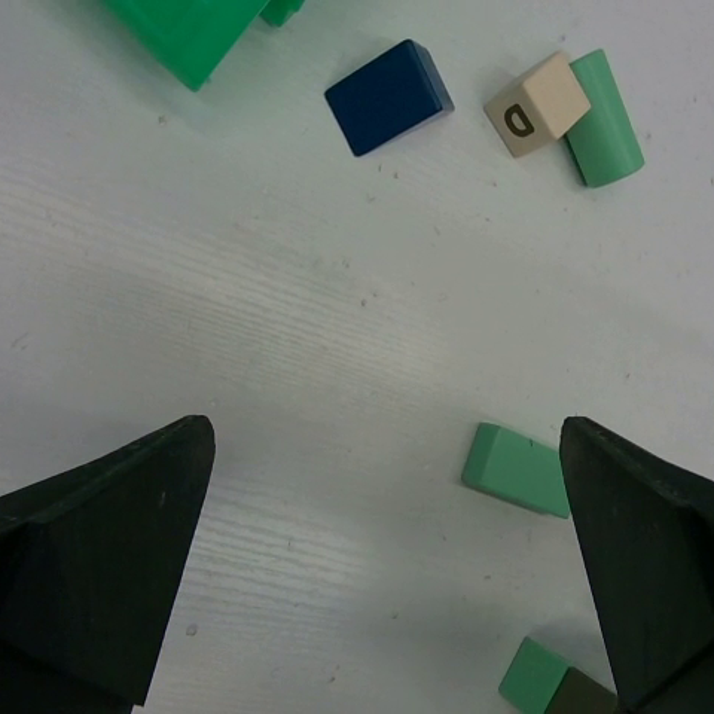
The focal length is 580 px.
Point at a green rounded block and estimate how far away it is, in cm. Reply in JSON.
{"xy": [603, 140], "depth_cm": 27.5}
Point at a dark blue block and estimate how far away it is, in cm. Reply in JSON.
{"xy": [394, 92], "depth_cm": 22.9}
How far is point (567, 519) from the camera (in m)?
0.299
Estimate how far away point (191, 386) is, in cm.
21.1
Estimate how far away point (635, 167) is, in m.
0.284
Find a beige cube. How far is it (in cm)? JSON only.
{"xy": [533, 112], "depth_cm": 25.5}
